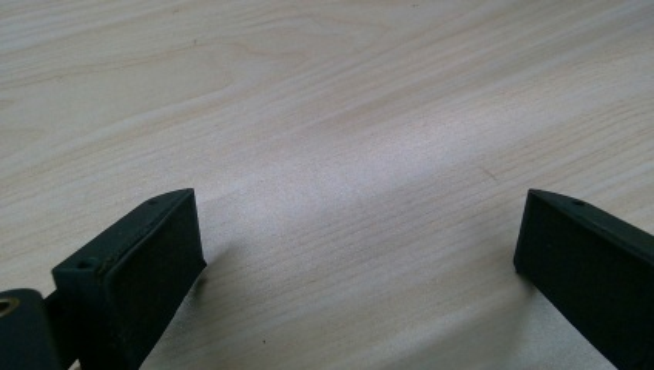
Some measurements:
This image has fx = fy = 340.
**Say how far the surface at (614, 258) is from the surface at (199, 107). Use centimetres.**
about 18.1 centimeters

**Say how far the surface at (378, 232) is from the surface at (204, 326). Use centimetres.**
about 7.8 centimeters

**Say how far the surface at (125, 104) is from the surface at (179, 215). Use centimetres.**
about 13.2 centimeters

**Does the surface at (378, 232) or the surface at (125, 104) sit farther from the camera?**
the surface at (125, 104)

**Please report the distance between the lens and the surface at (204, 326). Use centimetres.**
about 12.7 centimeters

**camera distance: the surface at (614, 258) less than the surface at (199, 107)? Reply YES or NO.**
YES

